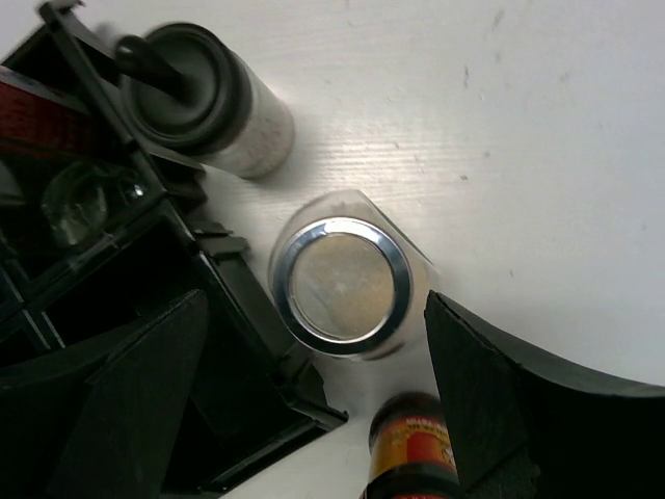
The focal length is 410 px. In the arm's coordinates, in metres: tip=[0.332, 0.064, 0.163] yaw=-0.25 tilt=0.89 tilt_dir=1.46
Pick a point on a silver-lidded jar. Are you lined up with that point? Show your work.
Silver-lidded jar: at (349, 278)
Spot straight below the gripper: (337, 289)
Gap right in the image ≈ 0.006 m
Gap up in the image ≈ 0.006 m
Image right, in the arm's axes = (cos(yaw), sin(yaw)) = (cos(-0.25), sin(-0.25)) = (0.969, -0.247)
Image up, in the arm's axes = (-sin(yaw), cos(yaw)) = (0.247, 0.969)
Move = gap right × image right + gap up × image up = 0.006 × (0.969, -0.247) + 0.006 × (0.247, 0.969) = (0.007, 0.004) m
Goal = tip + move = (0.332, 0.064) + (0.007, 0.004) = (0.339, 0.068) m
Length of the move = √(0.007² + 0.004²) = 0.008 m
Lined up (within 0.02 m)? 0.008 < 0.02, so yes
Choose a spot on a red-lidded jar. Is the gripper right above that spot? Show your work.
Red-lidded jar: at (414, 467)
Spot straight below the gripper: (337, 289)
Gap right in the image ≈ 0.037 m
Gap up in the image ≈ -0.084 m
Image right, in the arm's axes = (cos(yaw), sin(yaw)) = (cos(-0.25), sin(-0.25)) = (0.969, -0.247)
Image up, in the arm's axes = (-sin(yaw), cos(yaw)) = (0.247, 0.969)
Move = gap right × image right + gap up × image up = 0.037 × (0.969, -0.247) + (-0.084) × (0.247, 0.969) = (0.015, -0.091) m
Goal = tip + move = (0.332, 0.064) + (0.015, -0.091) = (0.347, -0.027) m
Length of the move = √(0.015² + (-0.091)²) = 0.092 m
Lined up (within 0.02 m)? 0.092 ≥ 0.02, so no
